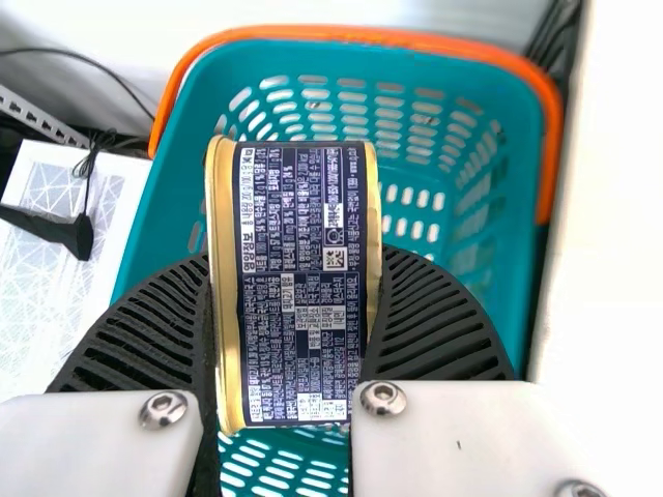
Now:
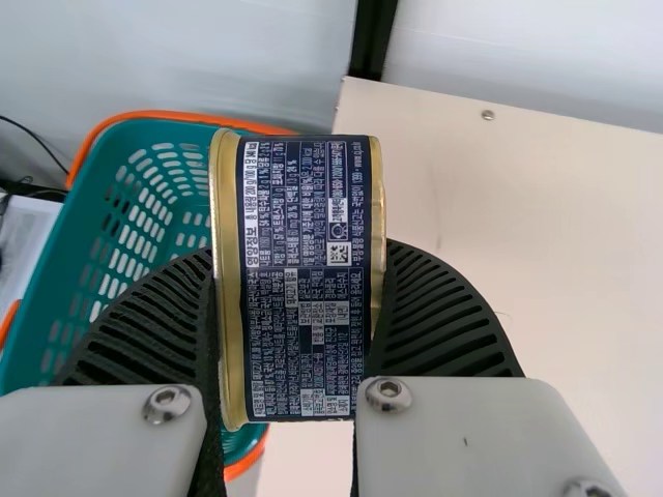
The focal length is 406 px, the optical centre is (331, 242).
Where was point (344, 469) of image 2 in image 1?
out of view
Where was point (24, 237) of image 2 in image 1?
[113, 203]
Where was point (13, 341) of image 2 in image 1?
hidden
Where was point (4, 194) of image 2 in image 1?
[90, 150]
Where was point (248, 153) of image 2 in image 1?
moved
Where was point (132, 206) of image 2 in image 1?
hidden
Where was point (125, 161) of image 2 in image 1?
[225, 108]
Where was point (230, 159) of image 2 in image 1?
moved
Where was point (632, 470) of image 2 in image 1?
out of view
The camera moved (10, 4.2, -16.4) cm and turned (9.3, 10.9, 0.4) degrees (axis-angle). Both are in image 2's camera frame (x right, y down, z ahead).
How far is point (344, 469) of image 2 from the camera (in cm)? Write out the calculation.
Same point in image 1: out of view, so can't triangulate
Estimated depth ≈ 34.0 cm
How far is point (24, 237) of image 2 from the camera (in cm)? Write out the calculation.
Same point in image 1: (113, 203)
Lens distortion: small
Without the rotation = (113, 203) rotated by (-9.3, -10.9, -0.4) degrees = (1, 270)
Parallax in y = 270 − 237 = 33 px
Pixels from centre = 270 − 242 = 28 px
Depth = (focal length × move down − pixels from centre × move ahead) / parallax = (406 × 4.2 − 28 × (-16.4)) / 33 = (1705.2 − (-459.2)) / 33 = 2164.4 / 33 = 65.6 cm
